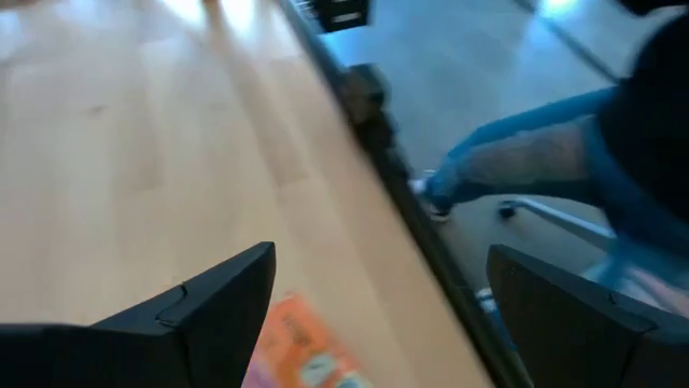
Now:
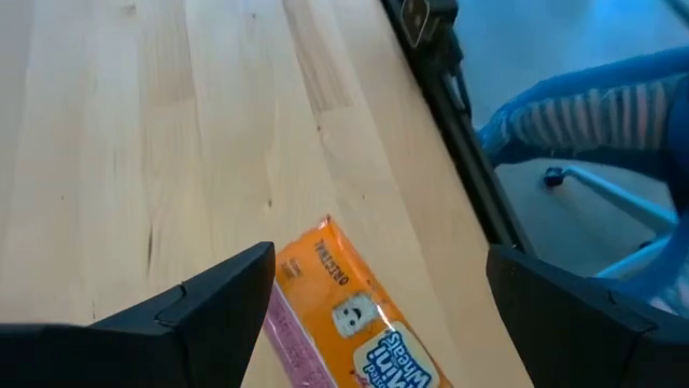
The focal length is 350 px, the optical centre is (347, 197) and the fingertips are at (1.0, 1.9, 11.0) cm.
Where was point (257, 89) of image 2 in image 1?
[222, 172]
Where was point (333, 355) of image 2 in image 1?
out of view
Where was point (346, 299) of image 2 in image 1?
[310, 357]
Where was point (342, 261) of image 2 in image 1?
[305, 326]
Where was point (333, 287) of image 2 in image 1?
[298, 348]
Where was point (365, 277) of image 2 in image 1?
[326, 337]
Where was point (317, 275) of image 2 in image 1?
[285, 341]
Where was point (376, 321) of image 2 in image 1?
[335, 372]
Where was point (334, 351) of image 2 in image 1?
out of view
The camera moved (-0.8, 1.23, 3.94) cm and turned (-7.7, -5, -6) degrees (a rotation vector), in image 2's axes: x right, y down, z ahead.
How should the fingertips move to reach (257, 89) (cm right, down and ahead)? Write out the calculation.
Same point in image 1: (222, 172)
Lens distortion: small
With the camera's turn undone = (222, 172) rotated by (7.7, 5, 6) degrees = (259, 114)
Shift in y = 114 − 89 = 25 px
Pixels from centre = 114 − 197 = -83 px
Depth = (focal length × move down − pixels from centre × move ahead) / shift = (350 × 1.23 − (-83) × 3.94) / 25 = (430.5 − (-327.02)) / 25 = 757.52 / 25 = 30.3 cm
Right of the camera = (x − centre x) × depth / focal length = (257 − 347) × 30.3 / 350 = -7.8 cm
Down from the camera = (y − centre y) × depth / focal length = (89 − 197) × 30.3 / 350 = -9.3 cm
Offset = (right, down, depth) − fingertips = (-7.8, -9.3, 30.3) − (1.0, 1.9, 11.0) = (-8.8, -11.2, 19.3) cm
Between the fingers? no
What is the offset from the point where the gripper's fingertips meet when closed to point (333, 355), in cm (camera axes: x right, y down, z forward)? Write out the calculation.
Same point in image 1: out of view, so can't triangulate
Depth ≈ 10.6 cm
Right of the camera = (x − centre x) × depth / focal length = (333 − 347) × 10.6 / 350 = -0.4 cm
Down from the camera = (y − centre y) × depth / focal length = (355 − 197) × 10.6 / 350 = 4.8 cm
Offset = (right, down, depth) − fingertips = (-0.4, 4.8, 10.6) − (1.0, 1.9, 11.0) = (-1.4, 2.9, -0.4) cm
Between the fingers? no
